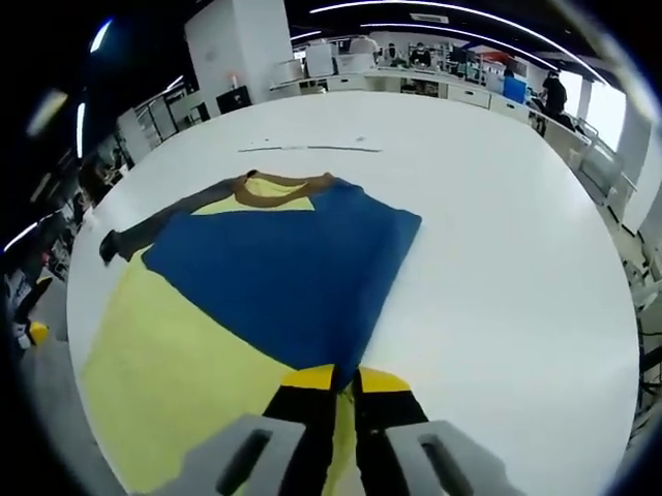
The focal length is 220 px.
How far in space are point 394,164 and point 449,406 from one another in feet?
0.89

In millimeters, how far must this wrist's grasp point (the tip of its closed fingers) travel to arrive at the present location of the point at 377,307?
32

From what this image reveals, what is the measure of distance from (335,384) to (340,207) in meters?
0.15

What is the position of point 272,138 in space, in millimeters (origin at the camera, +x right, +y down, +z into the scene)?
(-145, -266, 386)

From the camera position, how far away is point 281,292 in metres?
0.15

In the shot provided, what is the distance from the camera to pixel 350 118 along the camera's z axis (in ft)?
1.35

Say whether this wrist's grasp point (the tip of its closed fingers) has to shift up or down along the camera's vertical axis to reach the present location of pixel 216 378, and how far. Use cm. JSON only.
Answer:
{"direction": "down", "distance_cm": 2.3}

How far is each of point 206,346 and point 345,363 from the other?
106 mm

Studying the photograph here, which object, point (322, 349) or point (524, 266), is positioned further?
point (524, 266)

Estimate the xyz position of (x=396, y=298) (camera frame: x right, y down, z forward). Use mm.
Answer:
(38, 23, 149)

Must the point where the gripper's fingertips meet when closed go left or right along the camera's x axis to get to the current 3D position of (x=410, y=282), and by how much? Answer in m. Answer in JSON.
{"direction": "right", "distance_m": 0.039}

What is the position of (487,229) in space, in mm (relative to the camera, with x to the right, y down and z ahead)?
(143, -35, 179)

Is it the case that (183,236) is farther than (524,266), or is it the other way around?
(183,236)

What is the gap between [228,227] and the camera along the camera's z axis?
7.70 inches

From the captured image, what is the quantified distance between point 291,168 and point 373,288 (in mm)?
229

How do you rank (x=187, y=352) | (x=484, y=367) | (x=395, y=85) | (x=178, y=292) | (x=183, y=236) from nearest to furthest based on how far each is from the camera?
1. (x=484, y=367)
2. (x=187, y=352)
3. (x=178, y=292)
4. (x=183, y=236)
5. (x=395, y=85)

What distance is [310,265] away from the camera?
0.16m

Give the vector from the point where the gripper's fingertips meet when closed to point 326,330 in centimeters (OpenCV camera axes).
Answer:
(-2.1, -1.6, 0.0)

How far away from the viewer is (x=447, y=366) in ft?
0.38

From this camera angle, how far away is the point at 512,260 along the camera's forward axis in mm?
154

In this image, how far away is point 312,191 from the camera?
225 mm

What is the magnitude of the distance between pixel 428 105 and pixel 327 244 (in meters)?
0.61

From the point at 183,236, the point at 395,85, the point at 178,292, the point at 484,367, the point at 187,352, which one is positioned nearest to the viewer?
the point at 484,367

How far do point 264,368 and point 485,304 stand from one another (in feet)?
0.53

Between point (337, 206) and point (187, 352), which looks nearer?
point (187, 352)

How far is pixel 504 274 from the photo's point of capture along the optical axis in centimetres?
14.8

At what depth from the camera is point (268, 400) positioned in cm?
11.0
